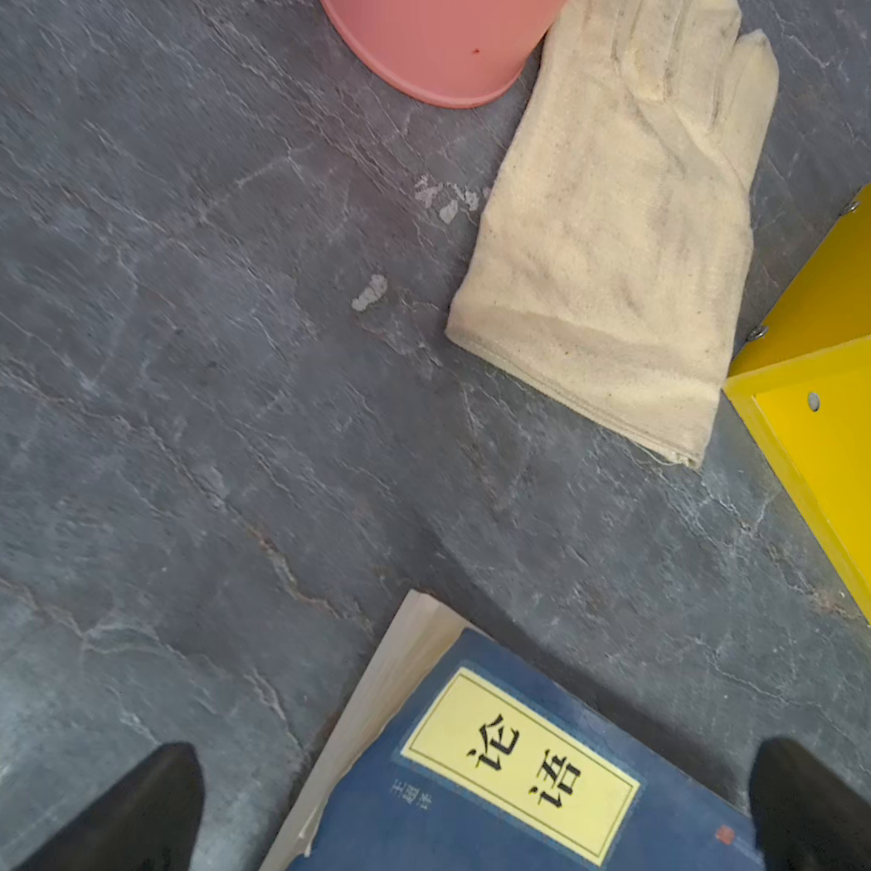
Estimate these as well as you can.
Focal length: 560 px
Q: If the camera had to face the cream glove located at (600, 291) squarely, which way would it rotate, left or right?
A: Right
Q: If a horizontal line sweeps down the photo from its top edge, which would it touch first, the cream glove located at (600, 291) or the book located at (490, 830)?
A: The cream glove
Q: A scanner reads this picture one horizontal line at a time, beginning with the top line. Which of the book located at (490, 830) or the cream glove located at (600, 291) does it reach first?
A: The cream glove
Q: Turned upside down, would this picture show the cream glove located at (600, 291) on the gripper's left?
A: Yes
